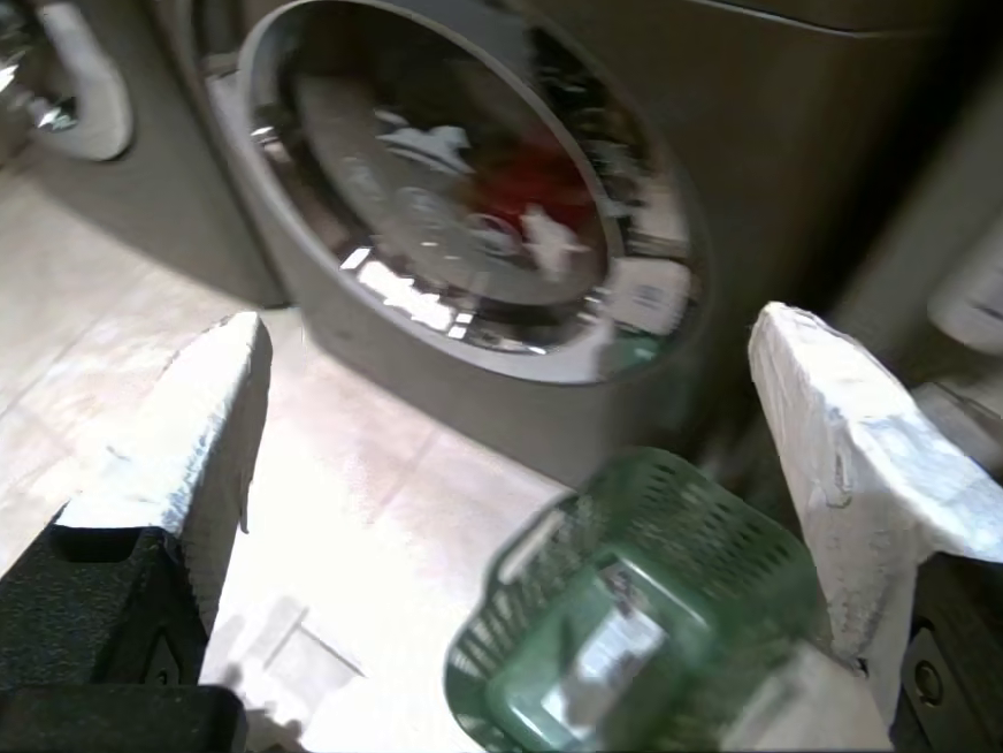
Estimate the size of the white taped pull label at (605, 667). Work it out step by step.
True size ≈ 18.7 cm
Edges: (562, 723), (646, 614)
Size in the image = √((646 − 562)² + (723 − 614)²) = 138 px
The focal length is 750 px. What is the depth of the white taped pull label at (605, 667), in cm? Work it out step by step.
Distance from the camera = focal length × true size / size in the image = 750 × 18.7 / 138 = 101.6 cm
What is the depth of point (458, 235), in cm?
72.9
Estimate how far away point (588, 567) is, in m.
1.07
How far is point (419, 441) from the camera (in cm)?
119.5
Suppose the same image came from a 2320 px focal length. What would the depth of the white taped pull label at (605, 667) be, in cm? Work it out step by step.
Distance from the camera = focal length × true size / size in the image = 2320 × 18.7 / 138 = 314.4 cm
